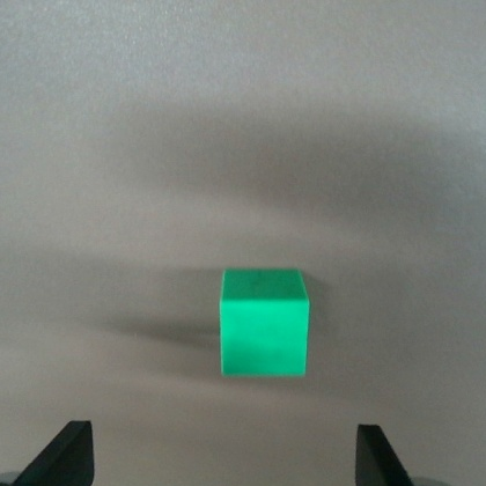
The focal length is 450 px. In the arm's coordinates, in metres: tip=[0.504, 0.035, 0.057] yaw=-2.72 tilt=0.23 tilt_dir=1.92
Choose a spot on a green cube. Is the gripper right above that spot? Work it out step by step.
Green cube: at (264, 306)
Going straight down, the gripper lands at: (234, 365)
Error right in the picture: about 0.015 m
Error up in the picture: about 0.050 m
Picture right, in the arm's axes = (cos(yaw), sin(yaw)) = (cos(-2.72), sin(-2.72)) = (-0.912, -0.409)
Picture up, in the arm's axes = (-sin(yaw), cos(yaw)) = (0.409, -0.912)
Move = error right * picture right + error up * picture up = 0.015 * (-0.912, -0.409) + 0.050 * (0.409, -0.912) = (0.007, -0.052) m
New position = tip + move = (0.504, 0.035) + (0.007, -0.052) = (0.511, -0.017) m
Distance to move = sqrt(0.007^2 + (-0.052)^2) = 0.052 m
Lined up (within 0.02 m)? 0.052 >= 0.02, so no
